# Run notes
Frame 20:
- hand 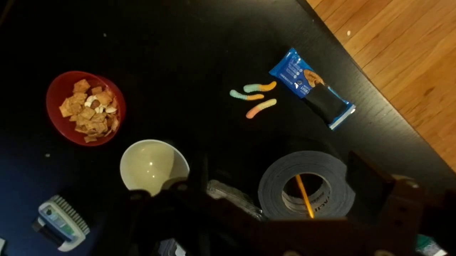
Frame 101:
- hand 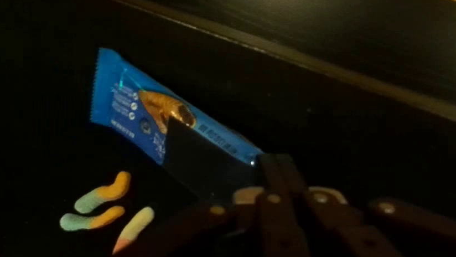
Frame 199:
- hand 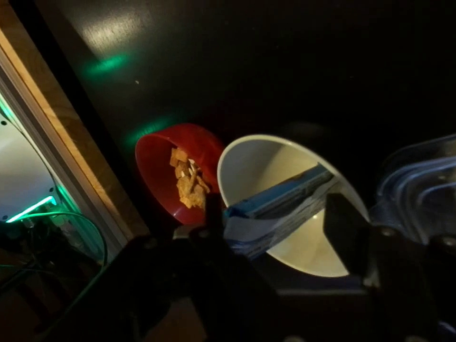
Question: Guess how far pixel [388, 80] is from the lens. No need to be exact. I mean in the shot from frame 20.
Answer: 1.13 m

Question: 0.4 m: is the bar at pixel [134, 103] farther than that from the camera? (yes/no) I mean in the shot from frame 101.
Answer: no

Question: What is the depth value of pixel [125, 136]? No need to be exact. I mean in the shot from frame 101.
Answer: 0.24 m

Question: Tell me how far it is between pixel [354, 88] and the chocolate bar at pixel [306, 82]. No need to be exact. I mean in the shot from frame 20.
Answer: 0.08 m

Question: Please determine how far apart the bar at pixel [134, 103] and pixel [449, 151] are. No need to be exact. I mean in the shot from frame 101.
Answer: 0.16 m

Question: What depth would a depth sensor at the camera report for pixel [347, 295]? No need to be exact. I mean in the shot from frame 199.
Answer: 0.10 m

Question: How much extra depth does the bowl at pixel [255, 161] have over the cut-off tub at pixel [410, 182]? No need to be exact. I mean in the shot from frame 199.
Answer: 0.10 m

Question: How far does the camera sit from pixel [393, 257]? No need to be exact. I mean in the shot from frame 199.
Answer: 0.10 m

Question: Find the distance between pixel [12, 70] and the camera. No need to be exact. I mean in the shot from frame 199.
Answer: 0.48 m

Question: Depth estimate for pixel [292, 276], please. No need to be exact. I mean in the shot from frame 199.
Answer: 0.40 m

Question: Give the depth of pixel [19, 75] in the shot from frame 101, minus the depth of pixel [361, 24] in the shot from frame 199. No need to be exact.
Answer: 0.07 m

